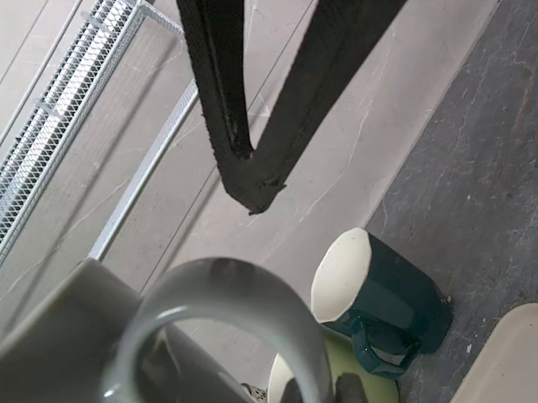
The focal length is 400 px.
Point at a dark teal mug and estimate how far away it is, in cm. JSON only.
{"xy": [378, 301], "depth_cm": 31.8}
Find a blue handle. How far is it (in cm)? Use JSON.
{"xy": [369, 360], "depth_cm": 29.5}
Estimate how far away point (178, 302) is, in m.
0.071
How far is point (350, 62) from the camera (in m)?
0.082
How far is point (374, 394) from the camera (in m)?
0.352
